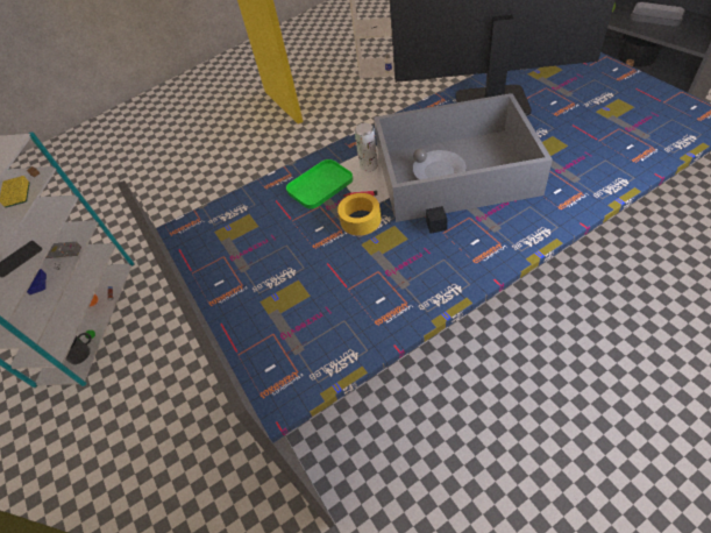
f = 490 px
What is the depth value of the tray at (319, 183)?
1.40 m
From the camera, how far is the surface at (489, 136)?
1.44 m
The can at (365, 147) to the tray at (319, 183), how far?
0.17 m
what's the real distance the surface at (297, 416) to the surface at (489, 136)
0.97 m
Which sits closer to the camera, the surface at (297, 416) or the plate at (439, 164), in this frame?
The surface at (297, 416)
Of the two, the surface at (477, 71) and the surface at (407, 214), which is closest to the camera?
The surface at (407, 214)
